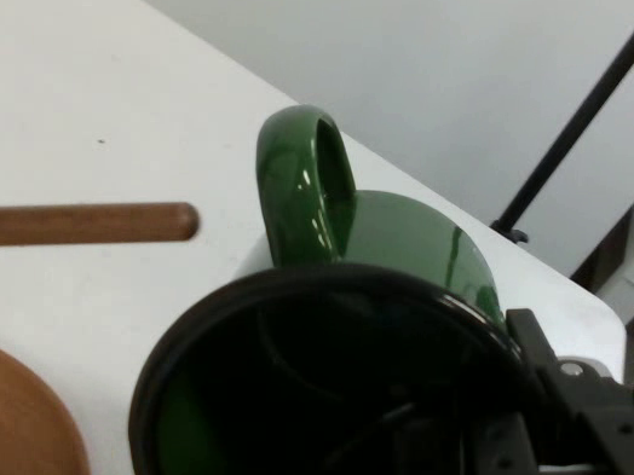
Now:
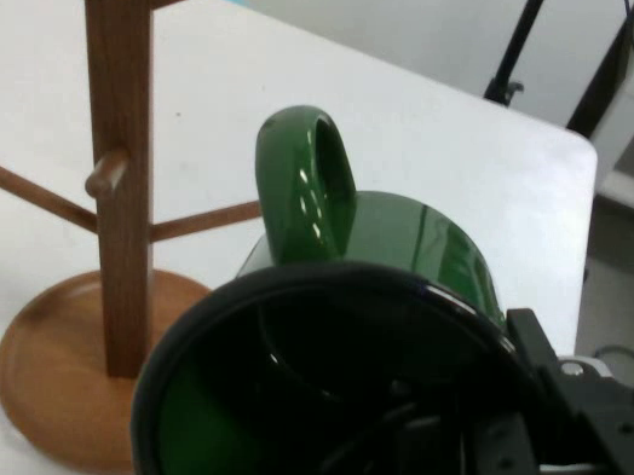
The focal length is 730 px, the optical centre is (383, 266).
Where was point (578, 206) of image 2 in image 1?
hidden
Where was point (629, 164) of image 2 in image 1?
hidden
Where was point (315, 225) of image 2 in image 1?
moved
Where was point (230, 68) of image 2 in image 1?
[191, 111]
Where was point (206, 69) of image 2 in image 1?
[159, 103]
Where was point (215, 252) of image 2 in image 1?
[92, 331]
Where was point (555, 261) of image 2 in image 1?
hidden
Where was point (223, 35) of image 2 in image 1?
[193, 75]
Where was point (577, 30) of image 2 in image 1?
[585, 198]
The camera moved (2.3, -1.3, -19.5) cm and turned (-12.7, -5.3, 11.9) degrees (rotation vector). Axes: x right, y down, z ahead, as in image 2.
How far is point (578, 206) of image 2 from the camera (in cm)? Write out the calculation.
Match in image 1: hidden, so can't triangulate
Estimated depth ≈ 71.7 cm
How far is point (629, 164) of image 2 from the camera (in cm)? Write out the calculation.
Match in image 1: hidden, so can't triangulate
Estimated depth ≈ 142.3 cm
